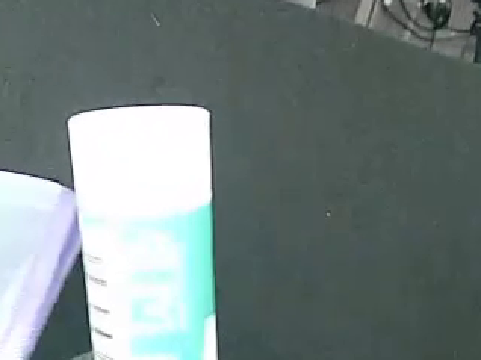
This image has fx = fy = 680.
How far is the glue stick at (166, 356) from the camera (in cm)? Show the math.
Actual size ≈ 2.2 cm
Edge pixels: (95, 359), (217, 354)
Apparent size = √((217 - 95)² + (359 - 354)²) = 122 px
Distance = focal length × actual size / apparent size = 680 × 2.2 / 122 = 12.3 cm
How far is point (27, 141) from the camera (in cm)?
36.0
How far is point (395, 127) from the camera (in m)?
0.367
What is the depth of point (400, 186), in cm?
35.9
